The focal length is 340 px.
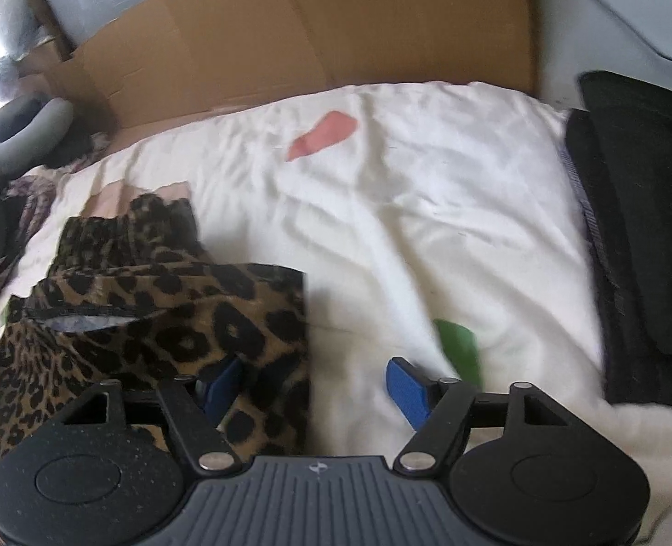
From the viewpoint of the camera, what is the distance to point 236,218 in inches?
10.12

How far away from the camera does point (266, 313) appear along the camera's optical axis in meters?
0.166

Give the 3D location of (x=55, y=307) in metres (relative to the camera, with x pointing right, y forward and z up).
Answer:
(-0.183, 0.165, -0.021)

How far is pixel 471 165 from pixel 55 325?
29.8 centimetres

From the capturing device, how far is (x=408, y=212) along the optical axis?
21.3 cm

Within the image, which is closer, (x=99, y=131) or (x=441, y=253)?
(x=441, y=253)

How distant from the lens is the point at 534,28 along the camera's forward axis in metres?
0.209

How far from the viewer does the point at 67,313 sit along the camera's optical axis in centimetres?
16.0

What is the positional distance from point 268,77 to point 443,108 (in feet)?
0.779

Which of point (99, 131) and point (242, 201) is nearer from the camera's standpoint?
point (242, 201)

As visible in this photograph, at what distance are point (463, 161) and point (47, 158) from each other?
0.705 m

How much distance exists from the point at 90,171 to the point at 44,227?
0.116m

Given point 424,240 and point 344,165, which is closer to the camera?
point 424,240

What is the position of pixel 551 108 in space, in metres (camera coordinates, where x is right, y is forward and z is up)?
(0.209, 0.251, 0.160)

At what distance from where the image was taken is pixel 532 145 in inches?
8.32

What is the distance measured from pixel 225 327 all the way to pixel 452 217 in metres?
0.149

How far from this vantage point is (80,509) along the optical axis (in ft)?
0.109

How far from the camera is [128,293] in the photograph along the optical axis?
0.161 m

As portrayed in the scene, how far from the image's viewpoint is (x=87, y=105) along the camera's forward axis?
52.9 centimetres

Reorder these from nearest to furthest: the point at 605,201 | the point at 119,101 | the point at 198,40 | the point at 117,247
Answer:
the point at 605,201
the point at 117,247
the point at 198,40
the point at 119,101

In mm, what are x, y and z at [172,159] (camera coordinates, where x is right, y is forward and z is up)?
(-191, 352, 136)

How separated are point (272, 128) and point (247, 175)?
0.253ft

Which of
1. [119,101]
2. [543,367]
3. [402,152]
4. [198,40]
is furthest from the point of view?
[119,101]
